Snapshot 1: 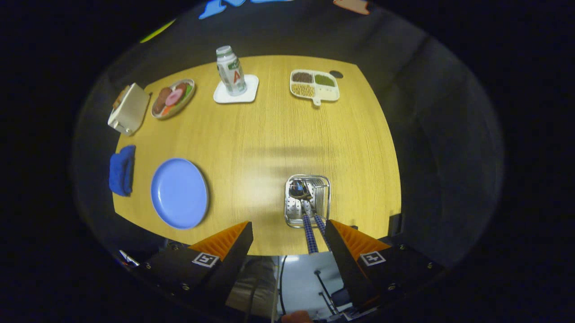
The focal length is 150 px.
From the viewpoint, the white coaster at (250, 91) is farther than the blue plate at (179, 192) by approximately 8.1 centimetres.
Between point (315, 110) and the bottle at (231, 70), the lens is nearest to the bottle at (231, 70).
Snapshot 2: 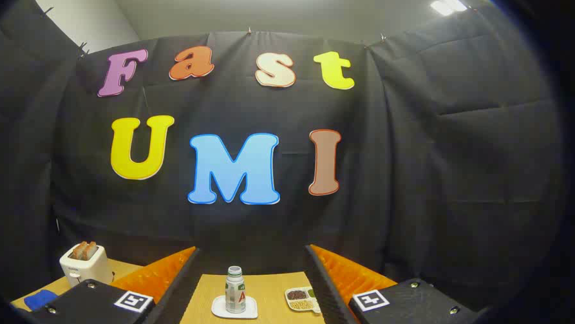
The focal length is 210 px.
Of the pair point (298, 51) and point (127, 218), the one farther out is point (298, 51).
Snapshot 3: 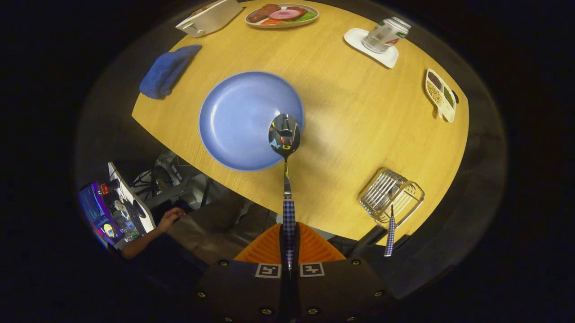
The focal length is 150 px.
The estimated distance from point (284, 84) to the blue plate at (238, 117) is 11.0 centimetres.
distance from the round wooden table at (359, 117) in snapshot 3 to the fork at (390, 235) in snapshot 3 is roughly 26.1 centimetres
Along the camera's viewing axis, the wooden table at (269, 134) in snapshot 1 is 36.2 centimetres out.
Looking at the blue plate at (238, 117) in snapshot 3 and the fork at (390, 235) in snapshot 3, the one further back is the blue plate.
